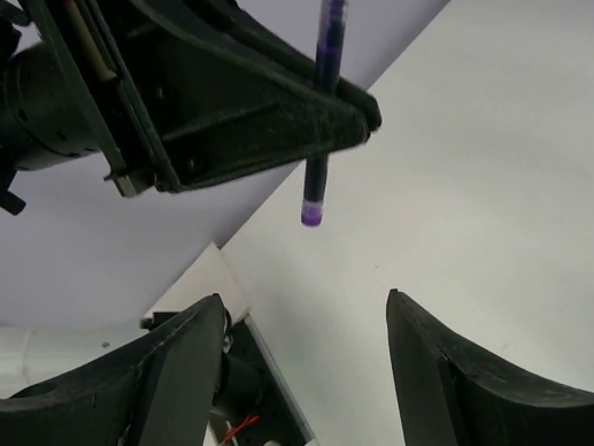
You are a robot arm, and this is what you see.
Measured in 3D, the distance from the surface at (503, 267) to the surface at (247, 304) is 0.333 meters.
The distance separating the surface at (492, 160) and the surface at (43, 305) is roughly 0.653 meters.
The range from the camera to the surface at (37, 369) is 0.395 meters.
Of the surface at (414, 381) and the surface at (492, 160), the camera is closer to the surface at (414, 381).
The surface at (43, 305) and the surface at (503, 267) differ in depth, and the closer of them is the surface at (503, 267).
